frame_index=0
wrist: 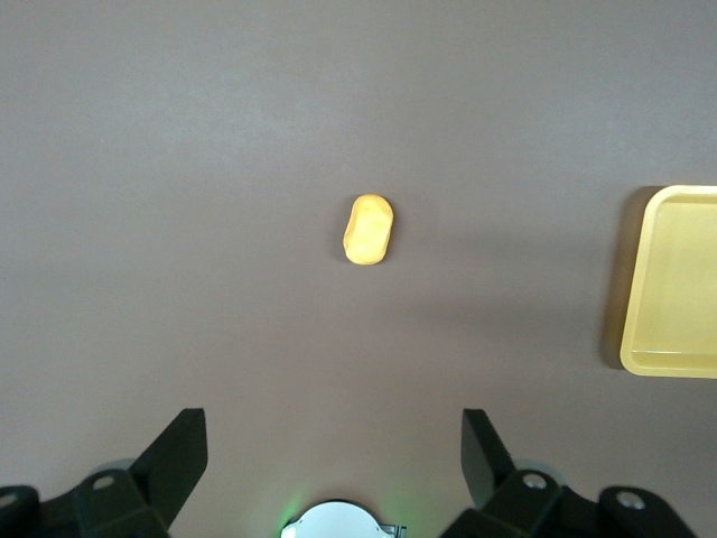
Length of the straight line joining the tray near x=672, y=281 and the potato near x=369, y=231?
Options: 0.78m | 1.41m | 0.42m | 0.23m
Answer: 0.42m
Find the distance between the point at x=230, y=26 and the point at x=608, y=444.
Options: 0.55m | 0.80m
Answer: 0.80m
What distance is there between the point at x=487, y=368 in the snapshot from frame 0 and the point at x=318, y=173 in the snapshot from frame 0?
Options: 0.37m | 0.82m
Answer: 0.37m
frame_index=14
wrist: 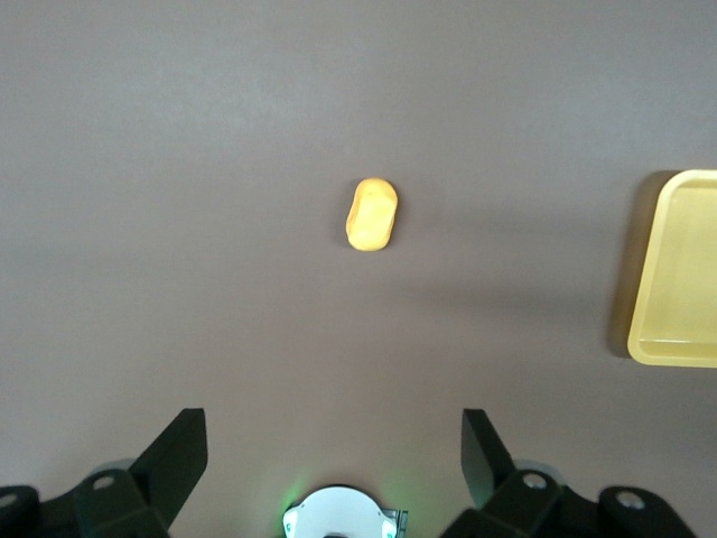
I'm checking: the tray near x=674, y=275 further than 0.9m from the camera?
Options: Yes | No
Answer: No
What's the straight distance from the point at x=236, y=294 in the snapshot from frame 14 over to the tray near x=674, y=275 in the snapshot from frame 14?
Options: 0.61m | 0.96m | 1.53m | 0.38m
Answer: 0.61m
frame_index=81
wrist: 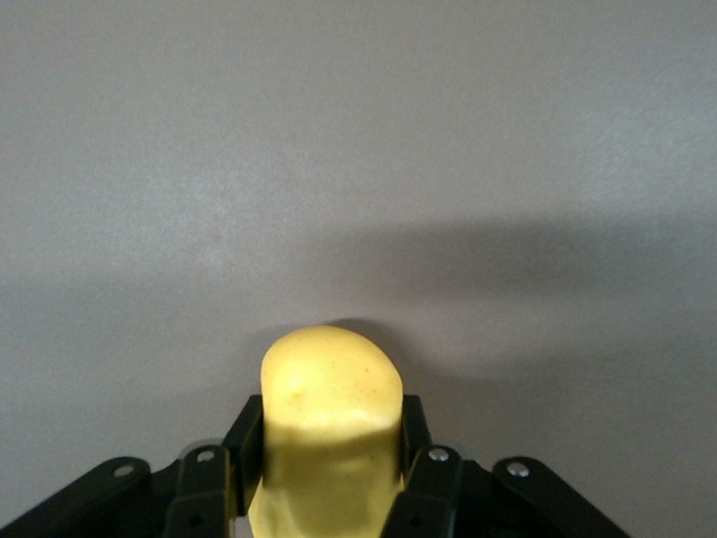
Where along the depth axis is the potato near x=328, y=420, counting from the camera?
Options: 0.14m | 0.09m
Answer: 0.14m
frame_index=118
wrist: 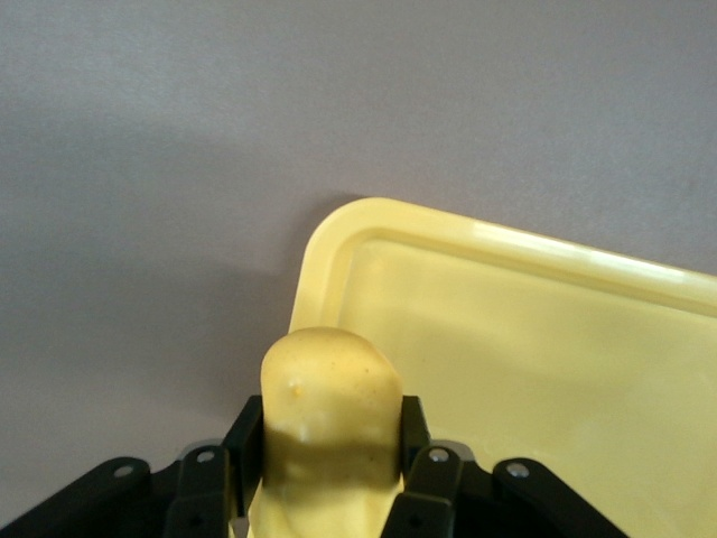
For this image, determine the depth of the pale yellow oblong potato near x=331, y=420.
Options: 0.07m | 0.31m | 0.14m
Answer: 0.14m
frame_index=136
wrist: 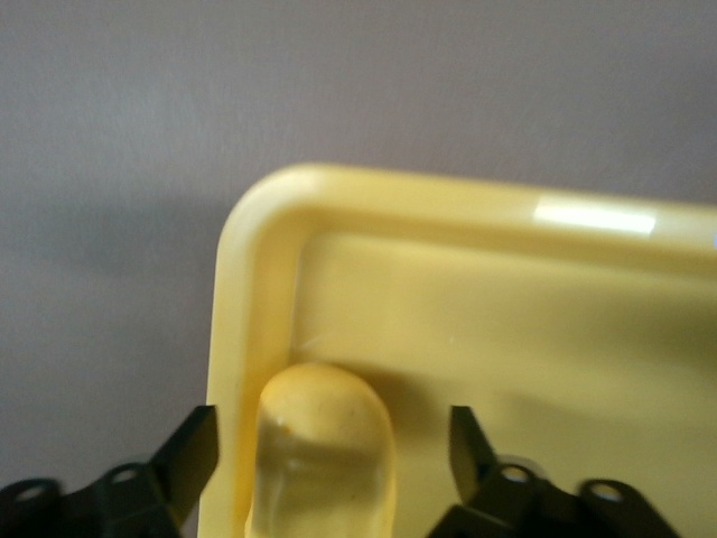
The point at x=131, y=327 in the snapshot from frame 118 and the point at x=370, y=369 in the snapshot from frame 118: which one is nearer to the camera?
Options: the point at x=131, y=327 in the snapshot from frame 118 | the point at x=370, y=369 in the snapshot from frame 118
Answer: the point at x=370, y=369 in the snapshot from frame 118
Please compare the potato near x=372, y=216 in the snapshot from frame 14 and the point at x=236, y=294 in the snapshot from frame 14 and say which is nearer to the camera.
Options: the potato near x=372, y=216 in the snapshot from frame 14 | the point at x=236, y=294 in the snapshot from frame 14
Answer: the potato near x=372, y=216 in the snapshot from frame 14
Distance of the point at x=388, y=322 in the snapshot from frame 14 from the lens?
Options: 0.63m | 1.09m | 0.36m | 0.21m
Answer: 0.63m
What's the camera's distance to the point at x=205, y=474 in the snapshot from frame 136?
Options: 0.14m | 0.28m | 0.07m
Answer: 0.14m
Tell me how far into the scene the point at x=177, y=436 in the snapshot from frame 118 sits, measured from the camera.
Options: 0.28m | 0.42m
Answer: 0.28m
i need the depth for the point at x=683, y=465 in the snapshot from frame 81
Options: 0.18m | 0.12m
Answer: 0.18m
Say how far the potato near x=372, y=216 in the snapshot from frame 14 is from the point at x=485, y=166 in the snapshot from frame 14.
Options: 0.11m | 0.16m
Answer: 0.16m
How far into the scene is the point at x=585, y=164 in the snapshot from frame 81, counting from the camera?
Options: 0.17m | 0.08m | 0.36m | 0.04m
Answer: 0.17m
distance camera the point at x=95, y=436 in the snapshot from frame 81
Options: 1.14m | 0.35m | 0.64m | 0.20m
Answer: 0.20m
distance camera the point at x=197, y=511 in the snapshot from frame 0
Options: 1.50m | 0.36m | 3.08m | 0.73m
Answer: 0.73m
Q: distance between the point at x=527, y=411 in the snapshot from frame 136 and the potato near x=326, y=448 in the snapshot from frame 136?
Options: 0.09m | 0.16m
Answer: 0.09m
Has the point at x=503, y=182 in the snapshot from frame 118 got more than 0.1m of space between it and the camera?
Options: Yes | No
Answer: Yes
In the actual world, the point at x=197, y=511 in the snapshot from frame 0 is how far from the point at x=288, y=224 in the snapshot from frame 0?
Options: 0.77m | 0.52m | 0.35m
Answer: 0.52m
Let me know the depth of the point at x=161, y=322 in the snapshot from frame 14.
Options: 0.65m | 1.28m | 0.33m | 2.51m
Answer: 0.65m
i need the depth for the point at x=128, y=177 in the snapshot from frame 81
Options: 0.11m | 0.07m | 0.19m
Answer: 0.19m
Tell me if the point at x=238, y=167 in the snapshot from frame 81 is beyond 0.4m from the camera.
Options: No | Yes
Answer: No
